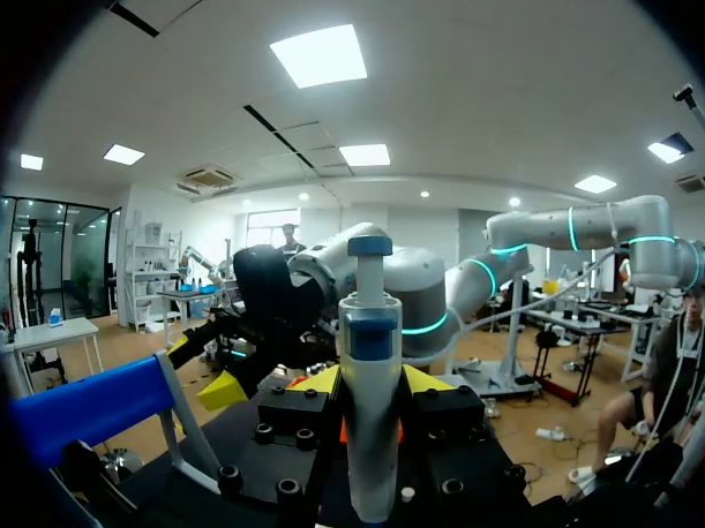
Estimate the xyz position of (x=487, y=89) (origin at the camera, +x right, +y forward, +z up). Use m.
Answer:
(1.079, 1.420, 1.487)

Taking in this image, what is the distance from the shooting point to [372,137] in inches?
102.55

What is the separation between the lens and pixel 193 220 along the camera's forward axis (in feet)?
14.707

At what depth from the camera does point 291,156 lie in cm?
309.2

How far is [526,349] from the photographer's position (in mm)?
2810

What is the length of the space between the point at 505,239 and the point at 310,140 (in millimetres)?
2712

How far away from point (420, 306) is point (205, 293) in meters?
3.247

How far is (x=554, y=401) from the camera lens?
4.492ft

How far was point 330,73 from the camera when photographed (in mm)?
1449

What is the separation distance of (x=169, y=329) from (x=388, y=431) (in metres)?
4.578

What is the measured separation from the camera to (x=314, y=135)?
2539 millimetres

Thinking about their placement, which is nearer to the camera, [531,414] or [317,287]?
[317,287]

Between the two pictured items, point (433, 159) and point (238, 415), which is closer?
point (238, 415)

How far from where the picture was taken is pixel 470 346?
3.266 m

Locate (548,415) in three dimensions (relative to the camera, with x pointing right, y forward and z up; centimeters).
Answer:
(157.0, 120.6, -122.0)

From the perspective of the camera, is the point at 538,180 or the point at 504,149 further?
the point at 538,180

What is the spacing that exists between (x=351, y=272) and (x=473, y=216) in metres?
5.521

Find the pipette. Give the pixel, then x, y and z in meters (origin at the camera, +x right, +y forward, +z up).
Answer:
[369, 425], at (0.006, 0.089, -0.070)
